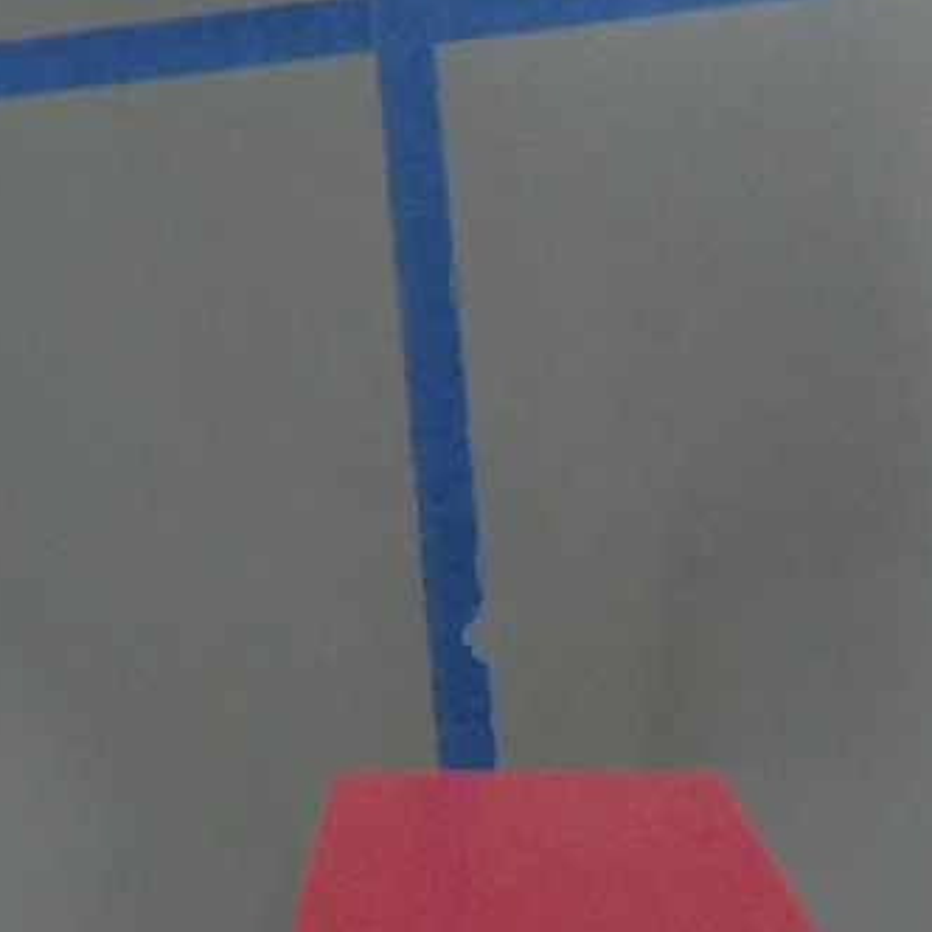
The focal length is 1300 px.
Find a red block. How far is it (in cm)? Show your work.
Pixel: (492, 919)
Endpoints: (296, 922), (807, 922)
Span in pixels = 807 - 296 = 511 px
True span ≈ 5.0 cm
Distance from the camera = focal length * true span / span in pixels = 1300 * 5.0 / 511 = 12.7 cm
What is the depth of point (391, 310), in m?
0.218
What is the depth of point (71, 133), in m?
0.225
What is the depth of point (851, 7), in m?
0.211
